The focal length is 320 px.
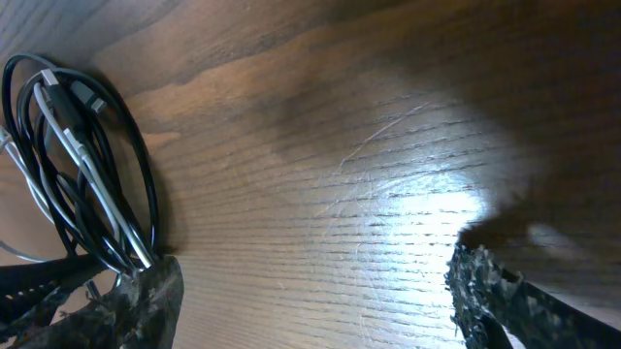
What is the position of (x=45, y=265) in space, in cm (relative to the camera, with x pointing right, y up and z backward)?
(-15.0, -5.3, -17.8)

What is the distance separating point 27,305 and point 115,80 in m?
0.134

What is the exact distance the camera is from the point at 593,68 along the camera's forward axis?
67 mm

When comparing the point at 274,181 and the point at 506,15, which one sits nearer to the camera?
the point at 506,15

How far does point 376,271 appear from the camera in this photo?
11.7 cm

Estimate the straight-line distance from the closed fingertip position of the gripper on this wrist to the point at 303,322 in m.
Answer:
0.068

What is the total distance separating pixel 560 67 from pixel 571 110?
0.010 meters

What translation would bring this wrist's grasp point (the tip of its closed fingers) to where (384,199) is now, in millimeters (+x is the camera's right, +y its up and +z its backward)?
(26, 26, -9)

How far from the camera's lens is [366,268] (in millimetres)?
119

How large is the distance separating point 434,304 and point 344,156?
0.199 ft

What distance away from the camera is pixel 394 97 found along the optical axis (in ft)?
0.296

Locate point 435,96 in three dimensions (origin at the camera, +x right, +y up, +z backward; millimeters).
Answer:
(34, 21, -84)

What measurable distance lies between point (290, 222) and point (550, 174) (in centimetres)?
8.8

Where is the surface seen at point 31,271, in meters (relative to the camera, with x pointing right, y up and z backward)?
(-0.151, -0.054, -0.171)

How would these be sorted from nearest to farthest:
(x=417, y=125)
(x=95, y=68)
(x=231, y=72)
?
(x=417, y=125)
(x=231, y=72)
(x=95, y=68)

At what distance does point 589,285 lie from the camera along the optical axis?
8.2 cm

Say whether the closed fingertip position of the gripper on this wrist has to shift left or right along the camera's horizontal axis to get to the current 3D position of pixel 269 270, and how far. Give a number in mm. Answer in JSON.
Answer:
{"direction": "left", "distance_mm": 18}

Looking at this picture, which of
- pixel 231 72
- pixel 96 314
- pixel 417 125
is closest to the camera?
pixel 96 314

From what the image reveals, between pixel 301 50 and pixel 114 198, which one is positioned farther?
pixel 114 198

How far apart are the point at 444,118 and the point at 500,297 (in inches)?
1.82

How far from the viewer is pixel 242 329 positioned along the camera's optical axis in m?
0.186

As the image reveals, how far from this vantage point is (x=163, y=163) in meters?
0.164

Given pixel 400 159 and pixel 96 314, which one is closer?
pixel 96 314

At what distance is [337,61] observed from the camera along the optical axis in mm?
95

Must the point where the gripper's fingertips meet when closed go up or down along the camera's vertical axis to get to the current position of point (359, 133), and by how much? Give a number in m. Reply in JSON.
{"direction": "up", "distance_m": 0.047}

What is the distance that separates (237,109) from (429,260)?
0.089 meters

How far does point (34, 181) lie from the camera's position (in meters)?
0.203
